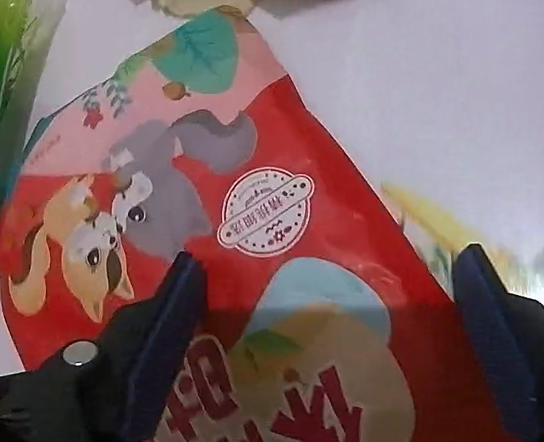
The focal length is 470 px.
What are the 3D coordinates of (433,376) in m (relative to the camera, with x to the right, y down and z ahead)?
(0.038, 0.039, 0.106)

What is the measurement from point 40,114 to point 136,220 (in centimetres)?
10.3

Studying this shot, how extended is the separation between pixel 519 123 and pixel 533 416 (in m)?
0.093

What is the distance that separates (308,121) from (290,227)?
0.109 feet

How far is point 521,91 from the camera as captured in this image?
127 mm

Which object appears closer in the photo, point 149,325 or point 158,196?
point 149,325

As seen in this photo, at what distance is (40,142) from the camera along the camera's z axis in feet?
0.530

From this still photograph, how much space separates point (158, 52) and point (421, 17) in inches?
3.69

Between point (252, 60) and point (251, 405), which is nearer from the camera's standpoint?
point (251, 405)

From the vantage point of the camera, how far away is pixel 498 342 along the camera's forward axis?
8.4cm

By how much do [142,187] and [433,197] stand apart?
3.42 inches

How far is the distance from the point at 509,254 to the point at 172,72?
0.120 metres

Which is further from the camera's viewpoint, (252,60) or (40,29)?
(40,29)

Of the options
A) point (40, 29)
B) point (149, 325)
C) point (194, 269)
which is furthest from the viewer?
point (40, 29)

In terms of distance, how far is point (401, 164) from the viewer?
135 mm

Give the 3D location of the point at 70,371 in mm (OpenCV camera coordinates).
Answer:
(-36, 28, 76)

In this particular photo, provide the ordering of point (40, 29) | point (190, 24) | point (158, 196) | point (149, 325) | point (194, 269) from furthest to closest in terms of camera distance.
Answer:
point (40, 29) > point (190, 24) > point (158, 196) > point (194, 269) > point (149, 325)

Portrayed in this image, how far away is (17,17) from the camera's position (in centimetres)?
18.3

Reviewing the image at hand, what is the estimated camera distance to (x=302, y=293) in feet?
0.394

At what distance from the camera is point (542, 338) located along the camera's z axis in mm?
75

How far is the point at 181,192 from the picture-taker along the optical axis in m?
0.137

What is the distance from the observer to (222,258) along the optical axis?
5.05 inches

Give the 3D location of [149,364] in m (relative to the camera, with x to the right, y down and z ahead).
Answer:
(-0.023, 0.028, 0.085)
